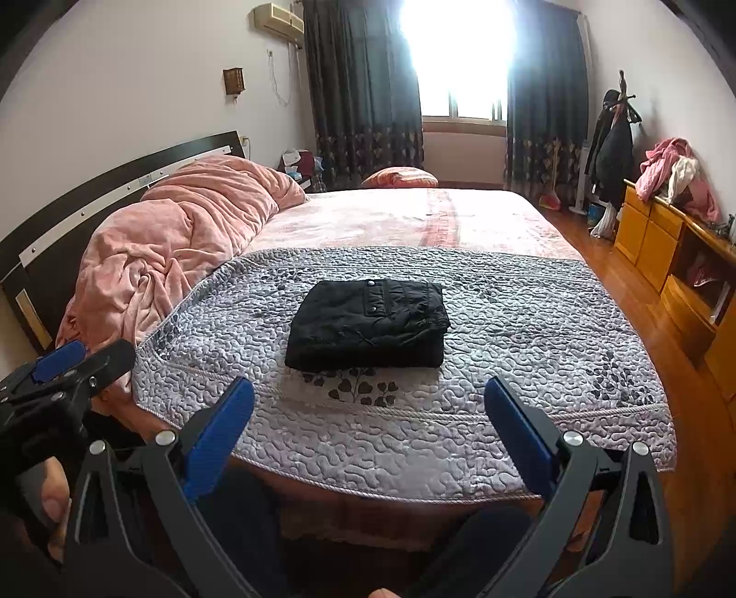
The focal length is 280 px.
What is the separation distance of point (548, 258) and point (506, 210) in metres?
0.537

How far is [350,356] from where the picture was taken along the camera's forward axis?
1.861 feet

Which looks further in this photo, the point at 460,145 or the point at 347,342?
the point at 460,145

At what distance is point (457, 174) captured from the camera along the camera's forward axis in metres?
3.140

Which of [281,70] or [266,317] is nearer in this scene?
[266,317]

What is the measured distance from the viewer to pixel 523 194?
2.990 meters

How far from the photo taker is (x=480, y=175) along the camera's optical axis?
3075 millimetres

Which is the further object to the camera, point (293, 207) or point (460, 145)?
point (460, 145)

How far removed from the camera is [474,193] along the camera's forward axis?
5.262 feet

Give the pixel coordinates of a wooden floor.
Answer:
(690, 368)

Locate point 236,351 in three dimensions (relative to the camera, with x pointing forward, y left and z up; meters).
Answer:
(0.650, 0.331, -0.122)

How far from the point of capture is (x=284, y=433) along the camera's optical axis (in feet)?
1.604

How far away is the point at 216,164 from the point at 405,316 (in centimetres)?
124.8

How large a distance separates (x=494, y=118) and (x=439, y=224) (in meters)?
2.688

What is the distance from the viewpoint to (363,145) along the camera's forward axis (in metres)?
3.094

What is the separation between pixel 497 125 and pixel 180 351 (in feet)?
12.042

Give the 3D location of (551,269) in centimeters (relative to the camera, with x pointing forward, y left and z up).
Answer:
(85.3, -64.8, 11.9)

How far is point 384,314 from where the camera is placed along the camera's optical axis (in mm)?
618
